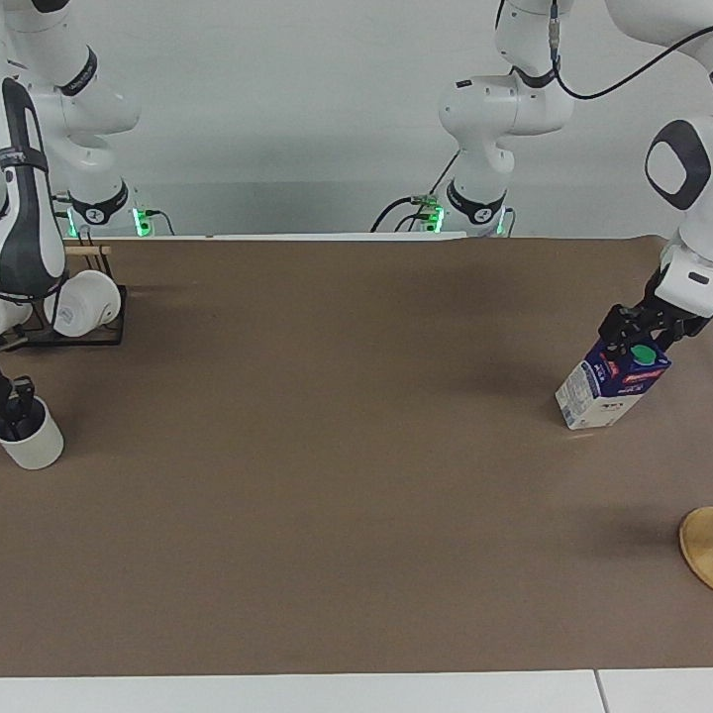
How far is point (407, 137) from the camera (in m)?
1.778
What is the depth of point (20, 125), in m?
0.723
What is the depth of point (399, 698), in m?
0.771
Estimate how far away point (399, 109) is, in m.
1.700
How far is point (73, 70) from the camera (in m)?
1.013
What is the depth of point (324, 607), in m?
0.832
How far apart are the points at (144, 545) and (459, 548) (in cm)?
45.7
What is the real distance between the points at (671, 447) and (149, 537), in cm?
84.0
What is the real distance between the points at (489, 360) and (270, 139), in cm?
103.0
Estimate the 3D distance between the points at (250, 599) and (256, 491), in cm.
15.7
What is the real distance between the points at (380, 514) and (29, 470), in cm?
54.3
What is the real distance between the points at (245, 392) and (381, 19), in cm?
105.2
